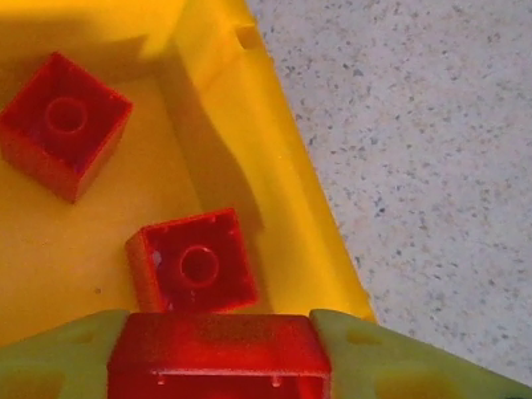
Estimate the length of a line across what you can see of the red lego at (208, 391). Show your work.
Actual size ≈ 2.8 cm
Edges: (108, 391), (328, 391)
Size in the image = 328 - 108 = 220 px
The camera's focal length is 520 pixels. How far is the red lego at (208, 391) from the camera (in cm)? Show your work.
Depth = focal length * actual size / size in the image = 520 * 2.8 / 220 = 6.6 cm
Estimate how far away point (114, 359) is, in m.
0.071
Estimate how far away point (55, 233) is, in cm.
19.2
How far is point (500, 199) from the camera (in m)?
0.261
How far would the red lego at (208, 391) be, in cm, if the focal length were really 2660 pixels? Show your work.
Depth = focal length * actual size / size in the image = 2660 * 2.8 / 220 = 33.9 cm
